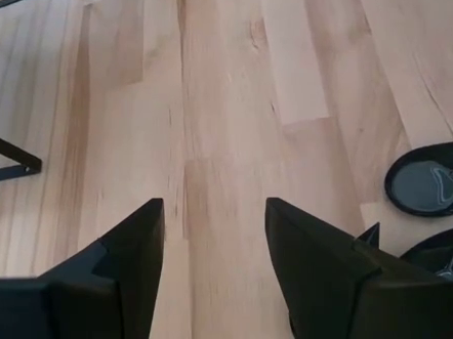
<question>how far to the glossy black teardrop plate near x=445, y=174 from the fingertips
1. 20.9 centimeters
2. 29.9 centimeters</question>
<answer>1. 20.9 centimeters</answer>
